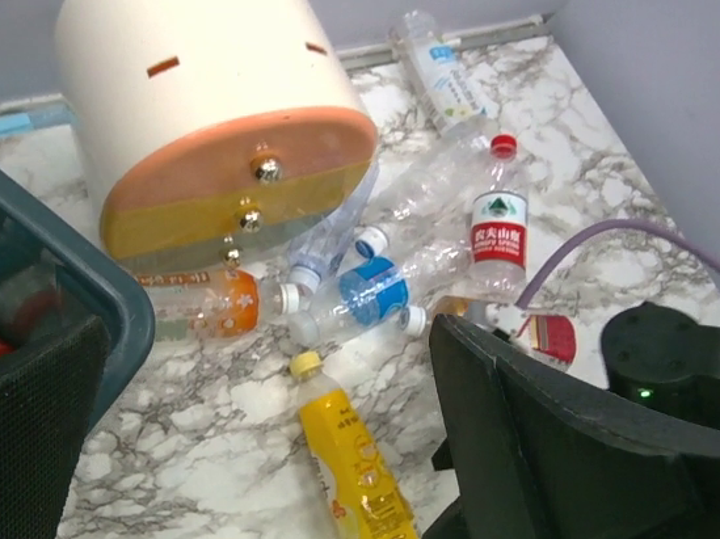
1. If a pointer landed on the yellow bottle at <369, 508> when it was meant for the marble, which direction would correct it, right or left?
Left.
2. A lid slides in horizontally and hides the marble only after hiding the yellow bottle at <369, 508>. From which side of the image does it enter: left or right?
Right.
